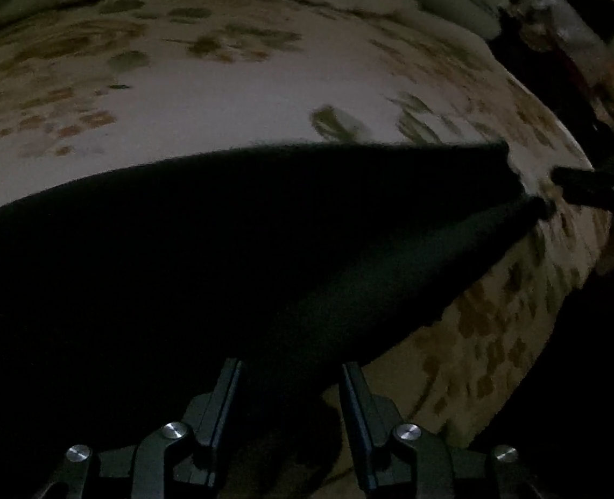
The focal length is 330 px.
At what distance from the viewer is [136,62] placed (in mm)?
274

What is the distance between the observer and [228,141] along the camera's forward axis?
0.24 metres

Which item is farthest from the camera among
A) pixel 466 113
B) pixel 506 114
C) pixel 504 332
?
pixel 506 114

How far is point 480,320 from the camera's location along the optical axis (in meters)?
0.24

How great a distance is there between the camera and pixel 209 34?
13.32 inches

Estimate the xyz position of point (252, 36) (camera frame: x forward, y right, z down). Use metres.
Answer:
(0.362, -0.065, -0.276)

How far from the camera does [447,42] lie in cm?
64.1

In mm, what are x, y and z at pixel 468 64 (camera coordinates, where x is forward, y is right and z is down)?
(611, 369, -431)

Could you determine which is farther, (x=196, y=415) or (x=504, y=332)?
(x=504, y=332)

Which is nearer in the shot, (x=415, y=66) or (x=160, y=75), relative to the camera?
(x=160, y=75)

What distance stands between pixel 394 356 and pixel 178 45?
37.9cm

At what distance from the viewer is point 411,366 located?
0.667ft

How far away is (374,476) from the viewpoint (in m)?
0.07

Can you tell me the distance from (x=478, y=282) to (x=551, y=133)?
0.60m

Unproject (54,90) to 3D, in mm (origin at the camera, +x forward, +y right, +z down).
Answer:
(225, -237, -163)

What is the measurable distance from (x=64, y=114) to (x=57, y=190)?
132 mm

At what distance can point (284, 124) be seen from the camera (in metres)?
0.27

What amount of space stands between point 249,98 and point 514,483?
0.32 meters

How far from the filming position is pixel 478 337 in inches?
9.29

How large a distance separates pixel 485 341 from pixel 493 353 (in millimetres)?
14

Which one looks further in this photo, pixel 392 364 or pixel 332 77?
pixel 332 77

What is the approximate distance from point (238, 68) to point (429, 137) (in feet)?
0.72

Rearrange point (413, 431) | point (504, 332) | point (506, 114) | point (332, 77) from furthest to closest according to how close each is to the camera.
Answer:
point (506, 114)
point (332, 77)
point (504, 332)
point (413, 431)
